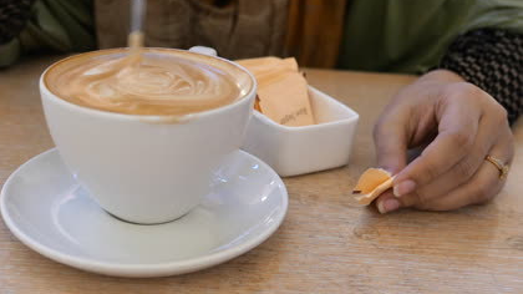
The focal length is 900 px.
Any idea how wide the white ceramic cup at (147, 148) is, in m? Roughly 0.093 m
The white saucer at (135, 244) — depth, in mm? Roughly 475 mm
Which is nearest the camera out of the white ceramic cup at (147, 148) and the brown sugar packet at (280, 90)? The white ceramic cup
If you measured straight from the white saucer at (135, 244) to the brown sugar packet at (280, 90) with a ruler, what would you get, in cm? Roughly 17.9 cm
